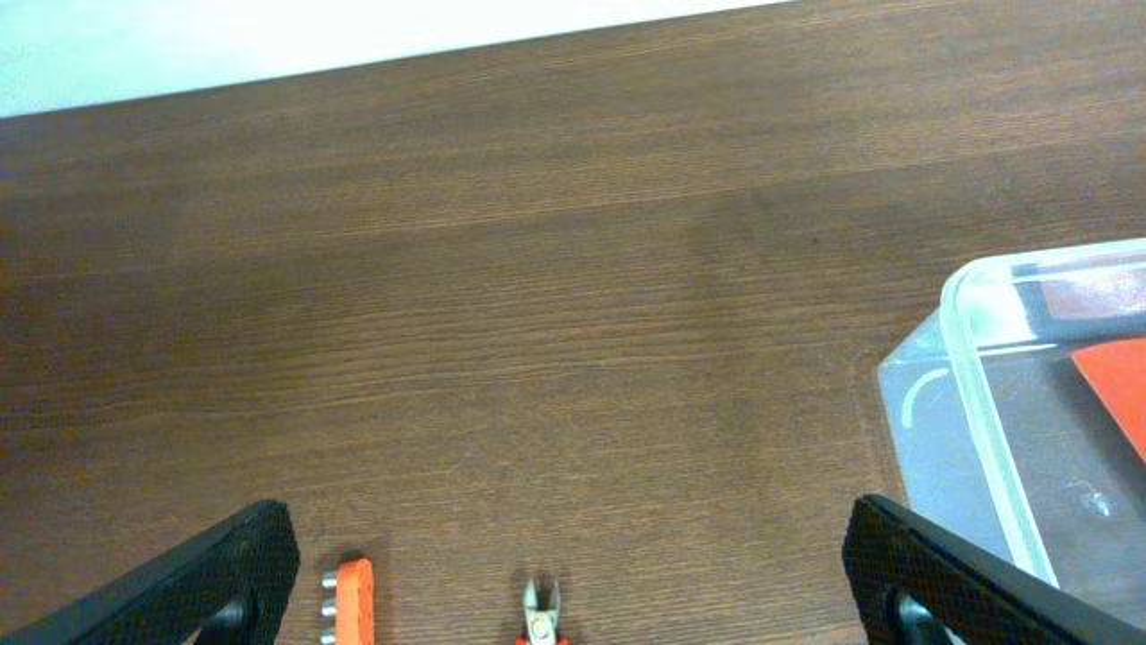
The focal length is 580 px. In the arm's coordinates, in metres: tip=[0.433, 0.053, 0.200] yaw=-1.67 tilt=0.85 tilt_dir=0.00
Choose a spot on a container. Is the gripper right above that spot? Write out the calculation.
Container: pixel (1035, 301)
Where the gripper would land: (616, 552)
Error right in the image ~ 0.184 m
Error up in the image ~ 0.100 m
Image right, in the arm's axes = (cos(yaw), sin(yaw)) = (cos(-1.67), sin(-1.67)) = (-0.099, -0.995)
Image up, in the arm's axes = (-sin(yaw), cos(yaw)) = (0.995, -0.099)
Move = error right * image right + error up * image up = 0.184 * (-0.099, -0.995) + 0.100 * (0.995, -0.099) = (0.081, -0.193) m
Target = tip + move = (0.433, 0.053) + (0.081, -0.193) = (0.514, -0.140) m
Length of the move = sqrt(0.081**2 + (-0.193)**2) = 0.209 m
Lined up (within 0.02 m)? 0.209 >= 0.02, so no
